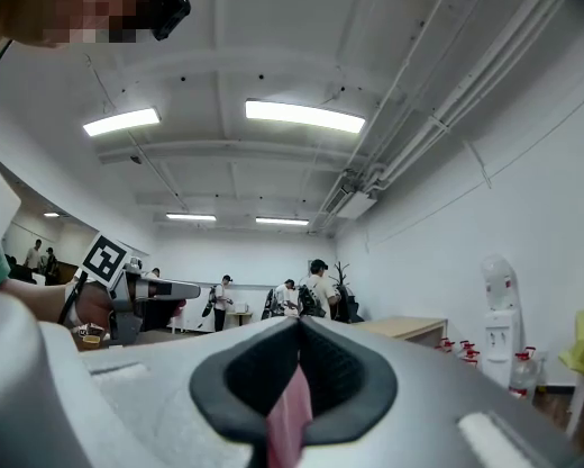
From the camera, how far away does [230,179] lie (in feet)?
11.901

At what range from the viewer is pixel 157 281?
23.1 cm

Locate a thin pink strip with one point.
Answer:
(288, 419)

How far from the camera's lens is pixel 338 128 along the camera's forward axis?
1651 millimetres

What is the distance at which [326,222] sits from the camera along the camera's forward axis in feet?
15.416

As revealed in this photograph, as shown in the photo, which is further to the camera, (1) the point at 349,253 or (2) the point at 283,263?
(2) the point at 283,263

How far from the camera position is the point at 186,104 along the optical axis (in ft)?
6.506

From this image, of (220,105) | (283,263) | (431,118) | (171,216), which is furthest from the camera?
(283,263)

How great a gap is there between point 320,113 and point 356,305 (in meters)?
3.462

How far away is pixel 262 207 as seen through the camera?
447.2 centimetres

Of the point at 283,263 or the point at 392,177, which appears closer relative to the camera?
the point at 392,177

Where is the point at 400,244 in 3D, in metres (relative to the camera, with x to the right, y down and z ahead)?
(1.897, 0.190, 2.663)

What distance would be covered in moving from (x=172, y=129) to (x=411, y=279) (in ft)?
15.656

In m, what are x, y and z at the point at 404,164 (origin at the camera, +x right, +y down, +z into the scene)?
(1.556, -0.959, 1.985)

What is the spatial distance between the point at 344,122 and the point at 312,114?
35.0 centimetres

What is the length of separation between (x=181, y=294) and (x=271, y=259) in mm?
5092

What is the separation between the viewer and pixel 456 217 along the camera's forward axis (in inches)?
63.28

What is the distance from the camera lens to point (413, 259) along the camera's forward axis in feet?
7.605
